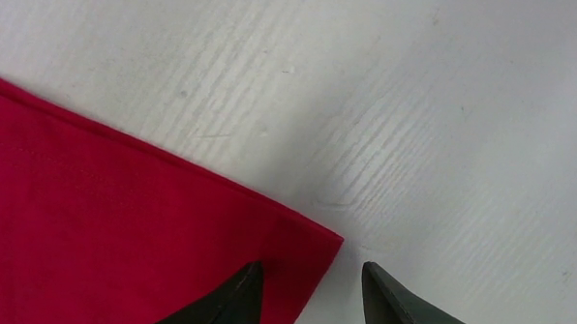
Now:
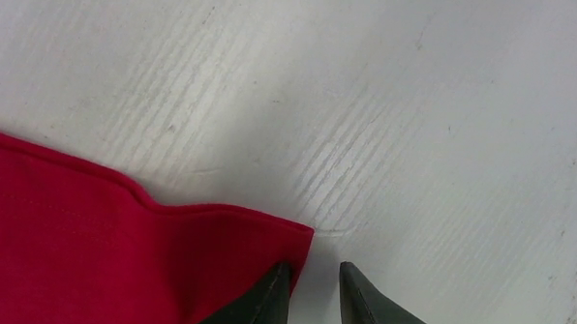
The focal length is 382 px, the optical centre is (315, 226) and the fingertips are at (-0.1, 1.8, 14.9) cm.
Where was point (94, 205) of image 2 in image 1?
[108, 164]
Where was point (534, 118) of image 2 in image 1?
[557, 103]
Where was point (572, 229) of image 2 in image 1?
out of view
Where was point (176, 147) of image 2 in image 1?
[186, 112]
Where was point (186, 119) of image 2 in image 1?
[197, 85]
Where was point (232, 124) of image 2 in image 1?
[241, 92]
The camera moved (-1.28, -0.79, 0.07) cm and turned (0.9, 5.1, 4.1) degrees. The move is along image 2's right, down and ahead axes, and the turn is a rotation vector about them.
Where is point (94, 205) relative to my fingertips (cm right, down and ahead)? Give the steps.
Match in image 1: (108, 164)
Lens distortion: small
Corrected for the turn = (108, 164) rotated by (-0.9, -5.1, -4.1) degrees = (58, 184)
Shift in x = 58 − 94 = -36 px
Pixels from centre = 58 − 315 = -257 px
Depth = (focal length × move right − pixels from centre × move ahead) / shift = (382 × (-1.28) − (-257) × 0.07) / (-36) = (-488.96 − (-17.99)) / (-36) = -470.97 / (-36) = 13.1 cm
Right of the camera = (x − centre x) × depth / focal length = (94 − 315) × 13.1 / 382 = -7.6 cm
Down from the camera = (y − centre y) × depth / focal length = (205 − 226) × 13.1 / 382 = -0.7 cm
From the fingertips = (right, down, depth) − fingertips = (-7.6, -0.7, 13.1) − (-0.1, 1.8, 14.9) = (-7.5, -2.5, -1.8) cm
Would the fingertips close on that exact spot? no
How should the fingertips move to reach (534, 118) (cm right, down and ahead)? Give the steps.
Match in image 1: (557, 103)
Lens distortion: small
Corrected for the turn = (557, 103) rotated by (-0.9, -5.1, -4.1) degrees = (502, 101)
Shift in x = 502 − 534 = -32 px
Pixels from centre = 502 − 315 = 187 px
Depth = (focal length × move right − pixels from centre × move ahead) / shift = (382 × (-1.28) − 187 × 0.07) / (-32) = (-488.96 − 13.09) / (-32) = -502.05 / (-32) = 15.7 cm
Right of the camera = (x − centre x) × depth / focal length = (534 − 315) × 15.7 / 382 = 9.0 cm
Down from the camera = (y − centre y) × depth / focal length = (118 − 226) × 15.7 / 382 = -4.4 cm
From the fingertips = (right, down, depth) − fingertips = (9.0, -4.4, 15.7) − (-0.1, 1.8, 14.9) = (9.1, -6.2, 0.8) cm
Would the fingertips close on that exact spot? no
